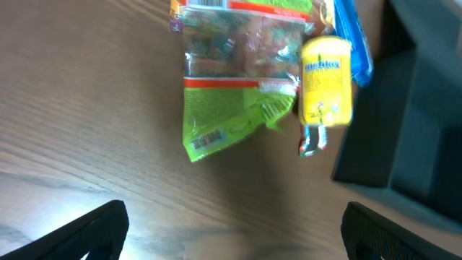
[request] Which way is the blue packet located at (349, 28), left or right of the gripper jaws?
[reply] Right
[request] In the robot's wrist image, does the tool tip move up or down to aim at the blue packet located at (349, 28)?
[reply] Up
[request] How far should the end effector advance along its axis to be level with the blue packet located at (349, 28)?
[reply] 25.9 centimeters
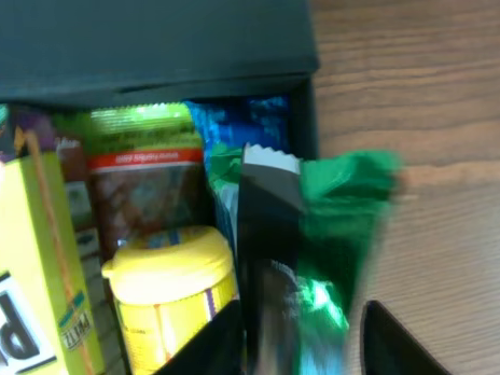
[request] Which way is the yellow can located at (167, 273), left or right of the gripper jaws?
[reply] Left
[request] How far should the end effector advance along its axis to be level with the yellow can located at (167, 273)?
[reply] 5.0 centimeters
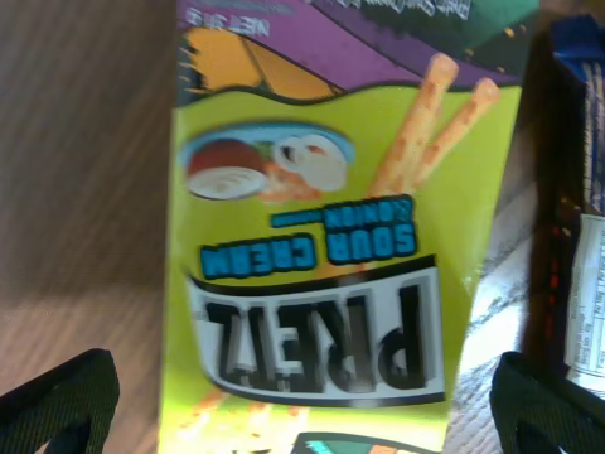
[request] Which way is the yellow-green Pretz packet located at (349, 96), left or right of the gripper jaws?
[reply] Right
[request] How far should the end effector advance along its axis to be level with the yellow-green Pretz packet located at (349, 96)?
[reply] 2.5 centimeters
